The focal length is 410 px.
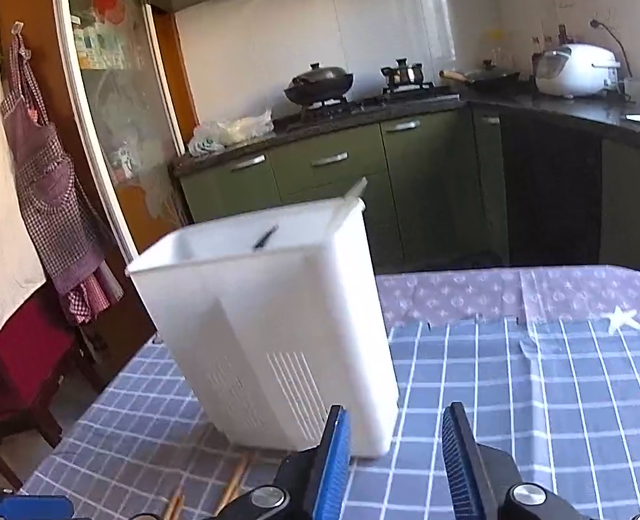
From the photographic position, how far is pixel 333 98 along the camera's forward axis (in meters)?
1.81

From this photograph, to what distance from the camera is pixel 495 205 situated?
1.63m

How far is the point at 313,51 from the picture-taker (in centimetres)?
199.4

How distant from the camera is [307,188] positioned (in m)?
1.75

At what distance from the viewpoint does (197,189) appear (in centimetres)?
173.5

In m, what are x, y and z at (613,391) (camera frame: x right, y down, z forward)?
(0.208, 0.089, 0.229)

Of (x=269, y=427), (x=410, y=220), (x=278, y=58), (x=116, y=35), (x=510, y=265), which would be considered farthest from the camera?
(x=278, y=58)

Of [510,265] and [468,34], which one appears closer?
[510,265]

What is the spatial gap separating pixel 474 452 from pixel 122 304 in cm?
144.1

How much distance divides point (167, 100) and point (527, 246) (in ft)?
5.57

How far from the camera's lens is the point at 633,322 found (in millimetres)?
283

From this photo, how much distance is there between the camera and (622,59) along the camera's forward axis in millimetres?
1150

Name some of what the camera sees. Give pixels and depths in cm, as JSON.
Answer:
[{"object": "white star", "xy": [619, 320], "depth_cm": 29.2}, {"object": "holder", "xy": [274, 334], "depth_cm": 21.6}]

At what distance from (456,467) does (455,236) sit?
1.87 metres

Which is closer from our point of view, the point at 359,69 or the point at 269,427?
the point at 269,427

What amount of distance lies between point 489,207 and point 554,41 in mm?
882

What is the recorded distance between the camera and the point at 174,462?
0.29 metres

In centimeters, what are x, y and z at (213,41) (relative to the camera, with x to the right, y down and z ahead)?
(-61.1, -117.8, 195.4)
